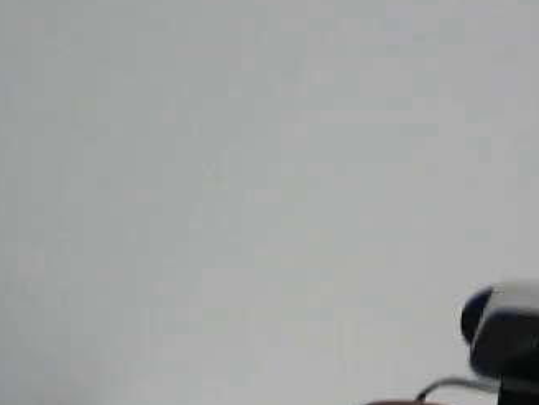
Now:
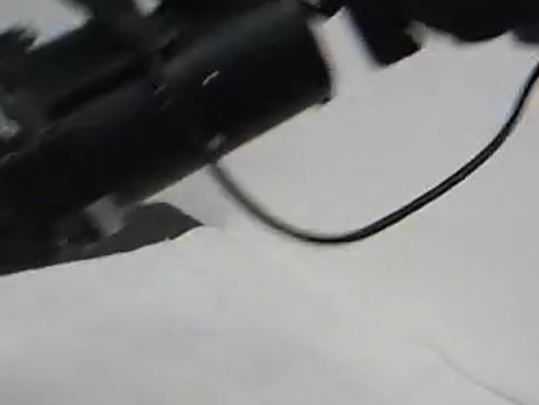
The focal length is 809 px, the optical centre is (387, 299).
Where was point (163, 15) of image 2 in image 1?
moved
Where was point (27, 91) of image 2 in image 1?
moved
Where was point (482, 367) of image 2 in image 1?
out of view
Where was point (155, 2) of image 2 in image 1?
moved
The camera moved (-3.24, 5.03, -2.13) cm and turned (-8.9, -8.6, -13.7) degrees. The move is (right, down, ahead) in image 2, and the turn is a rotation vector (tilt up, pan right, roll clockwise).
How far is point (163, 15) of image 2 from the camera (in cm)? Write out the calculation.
Same point in image 1: it moved, so can't triangulate
Estimated depth ≈ 27.2 cm
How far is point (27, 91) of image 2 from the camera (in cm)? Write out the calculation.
Same point in image 1: it moved, so can't triangulate
Estimated depth ≈ 25.2 cm
